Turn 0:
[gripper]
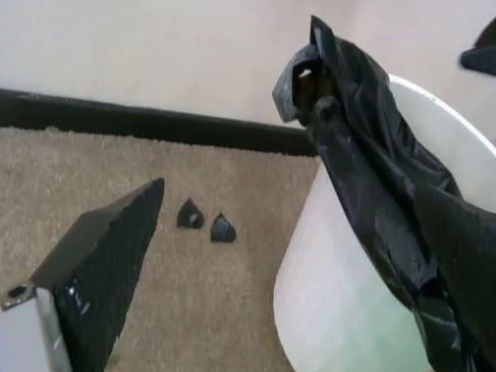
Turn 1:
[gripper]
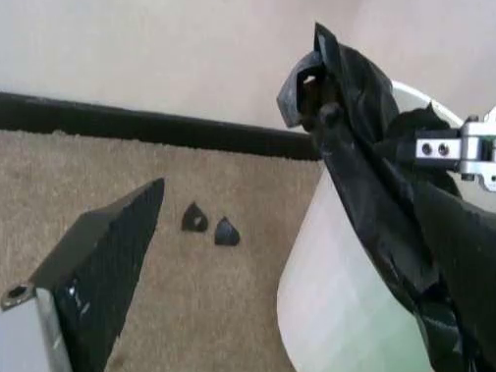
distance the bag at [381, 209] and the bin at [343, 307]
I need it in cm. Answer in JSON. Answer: {"estimate_cm": 13}
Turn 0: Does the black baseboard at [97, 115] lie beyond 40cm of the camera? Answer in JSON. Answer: {"estimate": true}
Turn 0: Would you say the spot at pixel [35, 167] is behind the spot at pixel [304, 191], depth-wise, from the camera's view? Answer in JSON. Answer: {"estimate": false}
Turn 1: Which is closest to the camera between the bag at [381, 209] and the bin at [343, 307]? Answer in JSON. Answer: {"estimate": "bag"}
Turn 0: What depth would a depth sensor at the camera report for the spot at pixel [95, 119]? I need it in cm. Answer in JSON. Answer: {"estimate_cm": 56}
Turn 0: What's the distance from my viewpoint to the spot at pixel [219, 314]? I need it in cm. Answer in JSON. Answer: {"estimate_cm": 47}
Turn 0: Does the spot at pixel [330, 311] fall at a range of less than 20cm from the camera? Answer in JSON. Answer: {"estimate": false}
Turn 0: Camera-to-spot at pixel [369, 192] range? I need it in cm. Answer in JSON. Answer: {"estimate_cm": 27}
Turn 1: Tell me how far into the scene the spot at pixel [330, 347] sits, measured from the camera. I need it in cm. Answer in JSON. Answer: {"estimate_cm": 39}
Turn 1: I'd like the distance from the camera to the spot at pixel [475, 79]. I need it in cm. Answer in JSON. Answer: {"estimate_cm": 70}
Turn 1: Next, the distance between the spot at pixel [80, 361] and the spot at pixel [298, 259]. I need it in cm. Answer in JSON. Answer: {"estimate_cm": 38}
